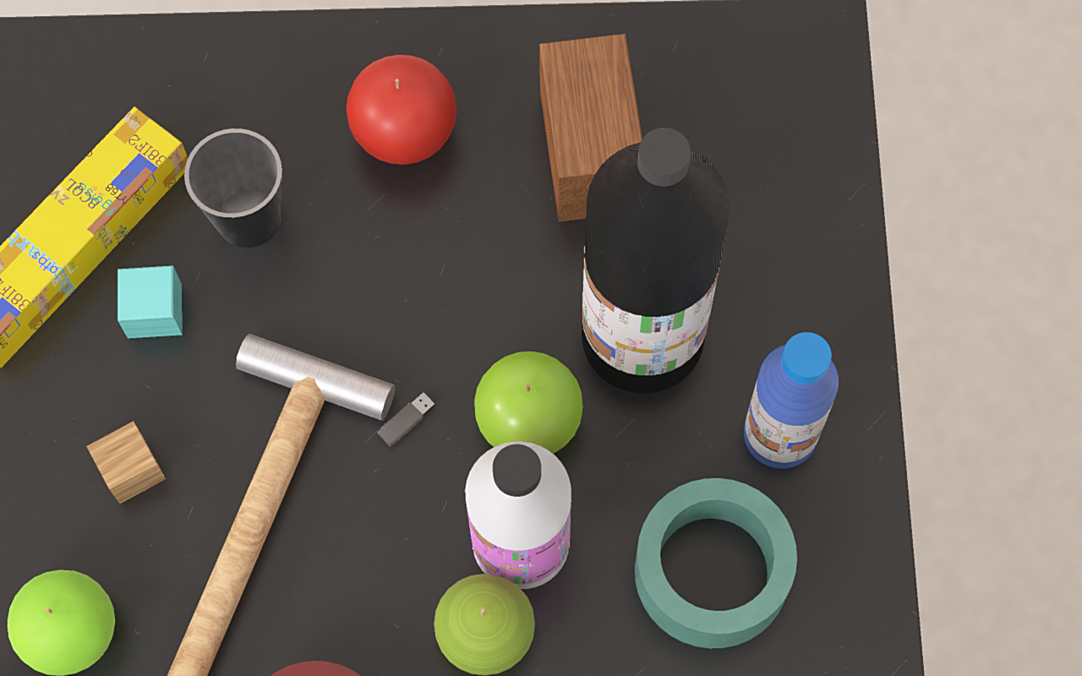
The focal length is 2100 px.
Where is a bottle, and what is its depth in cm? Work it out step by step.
Position in the image: (519, 513)
Edges: (468, 515), (570, 515)
Size in pixels = 570 - 468 = 102 px
True size ≈ 6.4 cm
Depth = focal length × true size / size in pixels = 2100 × 6.4 / 102 = 131.8 cm
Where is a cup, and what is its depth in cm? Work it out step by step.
Position in the image: (237, 185)
Edges: (232, 128), (232, 244)
Size in pixels = 244 - 128 = 116 px
True size ≈ 8.5 cm
Depth = focal length × true size / size in pixels = 2100 × 8.5 / 116 = 153.9 cm
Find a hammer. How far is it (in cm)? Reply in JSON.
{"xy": [270, 479], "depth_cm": 144.2}
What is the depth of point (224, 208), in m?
1.53
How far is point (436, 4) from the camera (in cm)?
256.3
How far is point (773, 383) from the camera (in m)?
1.35
